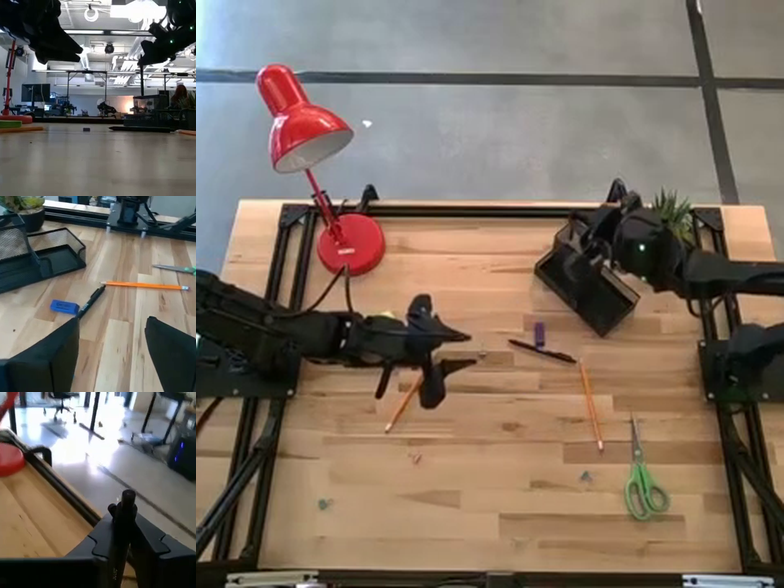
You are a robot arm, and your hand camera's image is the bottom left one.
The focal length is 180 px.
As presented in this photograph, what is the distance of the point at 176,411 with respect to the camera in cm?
290.3

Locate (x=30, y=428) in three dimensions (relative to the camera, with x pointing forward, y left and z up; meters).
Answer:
(2.828, 1.062, 0.971)

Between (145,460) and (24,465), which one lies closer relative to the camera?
(24,465)

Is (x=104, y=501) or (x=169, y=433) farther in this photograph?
(x=169, y=433)

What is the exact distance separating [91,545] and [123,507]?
0.031 metres

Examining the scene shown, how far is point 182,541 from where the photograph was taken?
1512 mm

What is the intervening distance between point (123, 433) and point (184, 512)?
2131 millimetres

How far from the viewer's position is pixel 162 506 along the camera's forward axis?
1.859 meters

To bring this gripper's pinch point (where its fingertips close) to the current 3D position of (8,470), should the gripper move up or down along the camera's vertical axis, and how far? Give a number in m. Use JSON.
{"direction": "up", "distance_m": 0.069}

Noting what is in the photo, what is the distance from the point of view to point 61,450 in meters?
2.440

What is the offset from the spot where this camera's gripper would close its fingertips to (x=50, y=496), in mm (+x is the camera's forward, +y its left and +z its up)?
(326, 128, 4)

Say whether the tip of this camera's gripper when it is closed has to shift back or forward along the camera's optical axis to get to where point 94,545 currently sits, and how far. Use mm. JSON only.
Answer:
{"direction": "back", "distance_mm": 43}

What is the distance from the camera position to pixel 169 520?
1698 mm

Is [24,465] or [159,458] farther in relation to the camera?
[159,458]

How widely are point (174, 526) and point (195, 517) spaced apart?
1.121 feet

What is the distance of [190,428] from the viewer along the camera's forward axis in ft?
8.578

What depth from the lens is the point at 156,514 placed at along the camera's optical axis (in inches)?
68.04

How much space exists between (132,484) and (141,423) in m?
2.733

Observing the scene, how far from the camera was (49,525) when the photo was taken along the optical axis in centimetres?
36.7

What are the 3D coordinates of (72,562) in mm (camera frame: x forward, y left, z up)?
(35, 5, -14)

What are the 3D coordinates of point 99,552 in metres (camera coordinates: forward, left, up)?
(0.060, -0.001, -0.021)

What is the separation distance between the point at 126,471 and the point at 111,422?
201.4 cm

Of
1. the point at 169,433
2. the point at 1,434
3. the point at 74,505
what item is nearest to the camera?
the point at 74,505

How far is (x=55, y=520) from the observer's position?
378mm

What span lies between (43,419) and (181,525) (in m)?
2.858

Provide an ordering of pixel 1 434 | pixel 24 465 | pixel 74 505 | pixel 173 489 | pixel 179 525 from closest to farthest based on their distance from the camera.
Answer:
1. pixel 74 505
2. pixel 24 465
3. pixel 1 434
4. pixel 179 525
5. pixel 173 489

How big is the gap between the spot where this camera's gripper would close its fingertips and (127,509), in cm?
2.2
